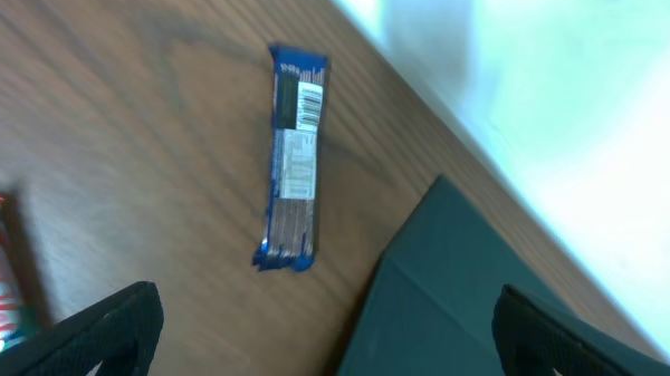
Prompt: How far does the TCP still need to travel forward to reach the level of the foil packet at 288,247?
Response: 0.107 m

Prompt: how far left-right is the foil packet at 288,247 relative to the hand
Response: left 0.021 m

